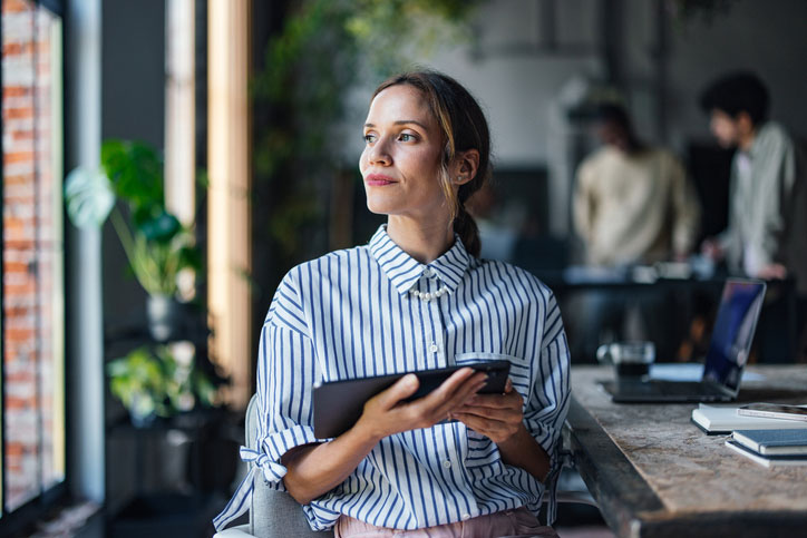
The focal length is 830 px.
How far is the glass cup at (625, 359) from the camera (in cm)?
169.8
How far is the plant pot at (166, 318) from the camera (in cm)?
268.0
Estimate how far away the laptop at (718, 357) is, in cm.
157.8
